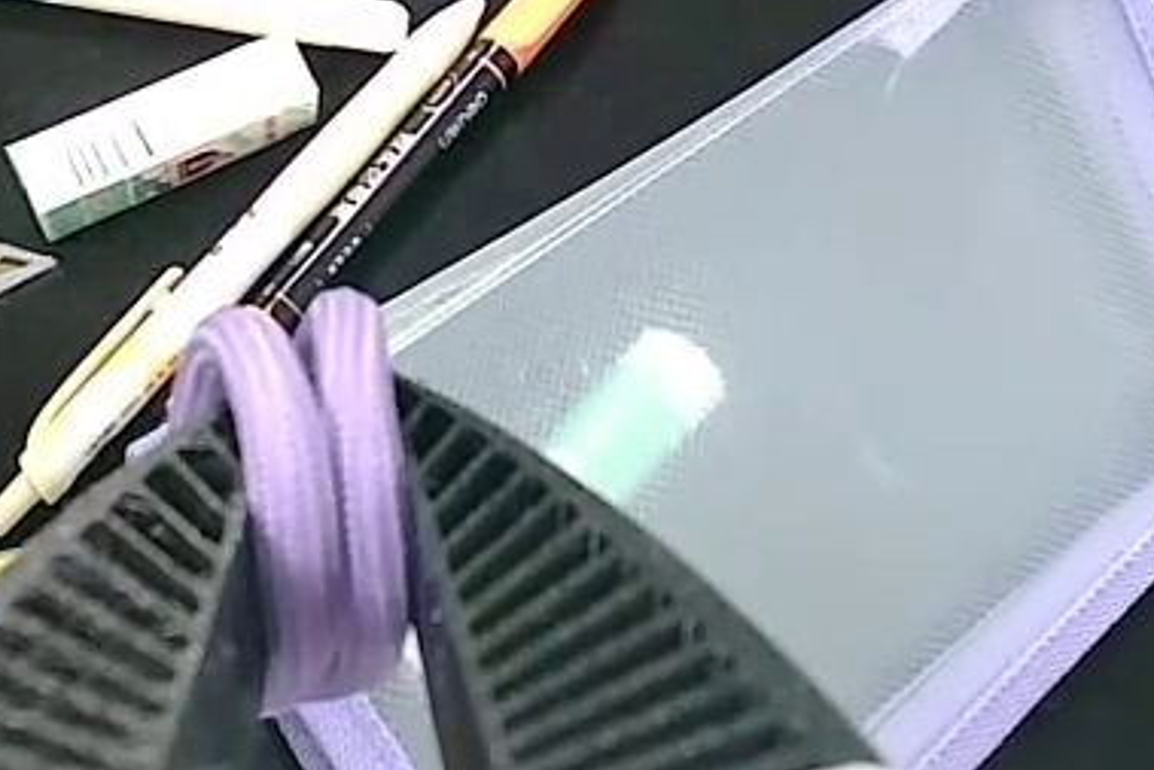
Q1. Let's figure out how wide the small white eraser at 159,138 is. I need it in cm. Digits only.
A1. 2.0

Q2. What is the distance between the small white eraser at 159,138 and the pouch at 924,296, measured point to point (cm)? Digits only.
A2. 15.9

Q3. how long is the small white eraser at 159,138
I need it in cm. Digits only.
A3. 6.0

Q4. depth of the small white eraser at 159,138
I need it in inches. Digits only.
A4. 10.6

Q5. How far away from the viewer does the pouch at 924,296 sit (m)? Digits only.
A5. 0.286

